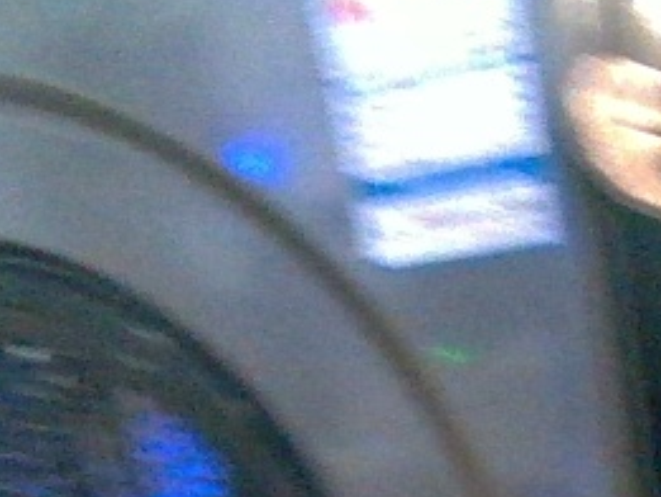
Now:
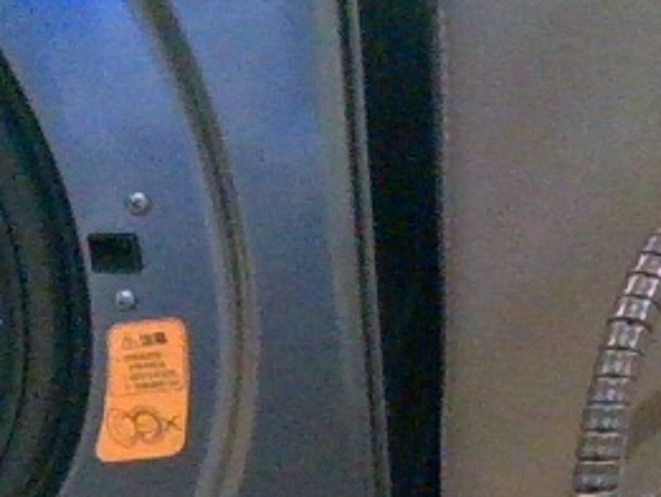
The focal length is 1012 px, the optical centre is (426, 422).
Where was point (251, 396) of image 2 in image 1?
out of view
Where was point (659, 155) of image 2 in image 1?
out of view
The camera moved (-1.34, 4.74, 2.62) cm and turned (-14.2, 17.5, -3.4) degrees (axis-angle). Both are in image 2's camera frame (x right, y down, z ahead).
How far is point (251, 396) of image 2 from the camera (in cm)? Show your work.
Match in image 1: out of view, so can't triangulate
Depth ≈ 38.0 cm
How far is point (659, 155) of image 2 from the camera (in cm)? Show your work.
Match in image 1: out of view, so can't triangulate
Depth ≈ 33.9 cm
